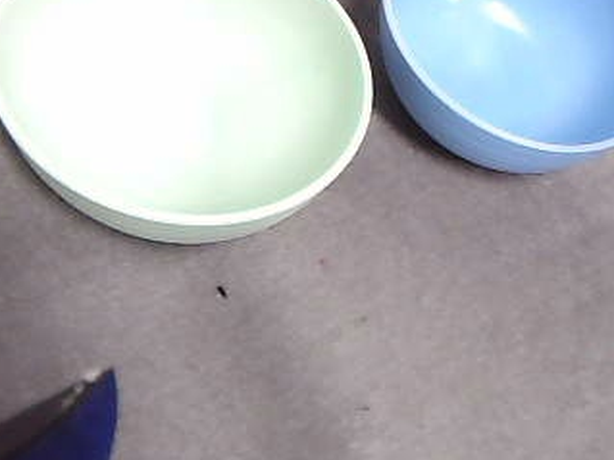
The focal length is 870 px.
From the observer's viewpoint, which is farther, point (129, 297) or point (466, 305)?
point (466, 305)

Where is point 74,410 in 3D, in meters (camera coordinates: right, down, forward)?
(-0.026, 0.020, 0.102)

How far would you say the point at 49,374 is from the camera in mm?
326

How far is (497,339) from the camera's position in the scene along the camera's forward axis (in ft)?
1.205

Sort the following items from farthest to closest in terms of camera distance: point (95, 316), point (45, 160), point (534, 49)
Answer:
point (534, 49) → point (95, 316) → point (45, 160)

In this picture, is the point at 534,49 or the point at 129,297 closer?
the point at 129,297

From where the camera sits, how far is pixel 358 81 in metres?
0.356

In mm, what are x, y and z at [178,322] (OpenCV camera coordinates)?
(-49, 35, 345)

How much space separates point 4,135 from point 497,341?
21.9cm

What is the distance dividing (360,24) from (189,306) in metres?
0.176

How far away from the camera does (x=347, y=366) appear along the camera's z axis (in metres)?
0.349

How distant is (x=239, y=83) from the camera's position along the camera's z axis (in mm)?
391

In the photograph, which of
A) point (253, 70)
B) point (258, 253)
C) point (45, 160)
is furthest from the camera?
point (253, 70)

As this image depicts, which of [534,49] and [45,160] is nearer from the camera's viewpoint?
[45,160]

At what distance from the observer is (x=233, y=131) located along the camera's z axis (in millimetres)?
383

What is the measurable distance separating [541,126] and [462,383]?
5.41 inches

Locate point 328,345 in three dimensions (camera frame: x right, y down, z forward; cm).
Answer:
(0.9, 4.6, 35.2)

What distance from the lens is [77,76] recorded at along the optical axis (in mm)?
368

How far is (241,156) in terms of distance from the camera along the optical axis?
0.376 m

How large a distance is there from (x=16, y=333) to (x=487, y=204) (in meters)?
0.206

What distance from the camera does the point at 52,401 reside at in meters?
0.104

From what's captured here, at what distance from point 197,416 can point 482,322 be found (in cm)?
12.5

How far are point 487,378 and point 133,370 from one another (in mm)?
140
